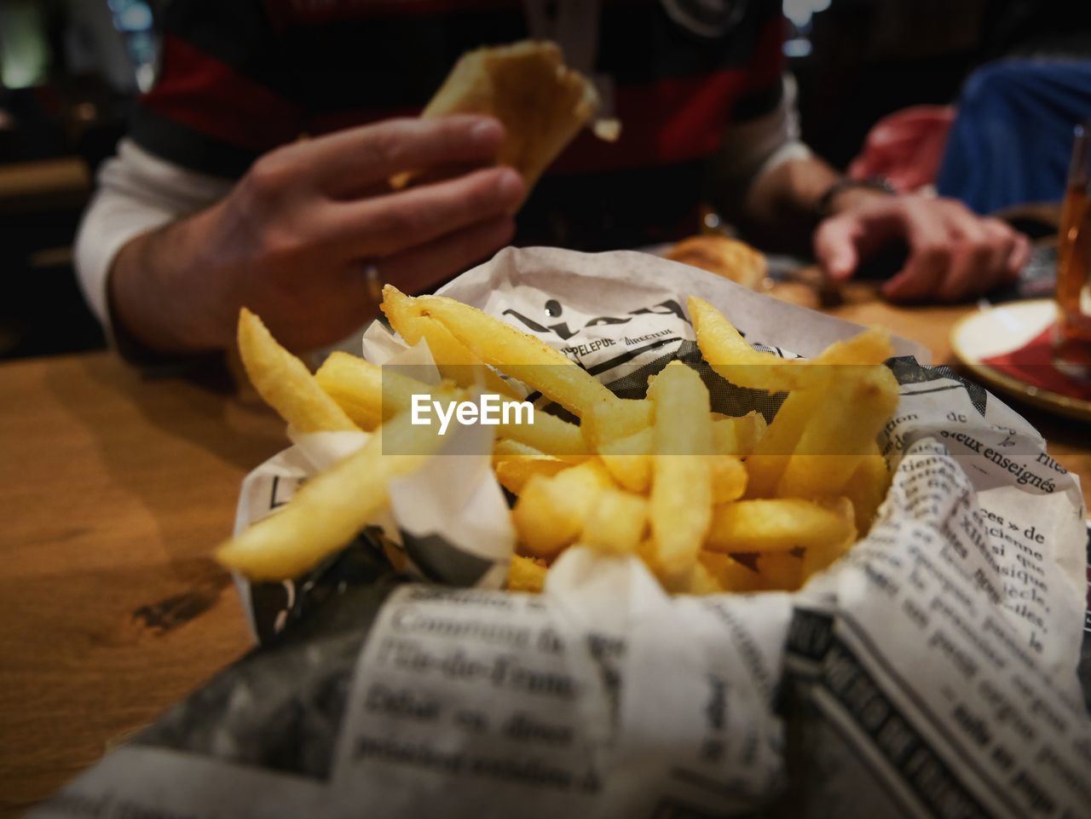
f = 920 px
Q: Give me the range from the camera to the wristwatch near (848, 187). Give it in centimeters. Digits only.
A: 60.2
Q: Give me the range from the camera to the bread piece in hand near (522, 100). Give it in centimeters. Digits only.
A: 41.6
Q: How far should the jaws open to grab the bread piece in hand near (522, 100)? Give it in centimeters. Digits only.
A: 6.5
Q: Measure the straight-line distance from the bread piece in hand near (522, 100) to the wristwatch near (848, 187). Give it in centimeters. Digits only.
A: 28.0
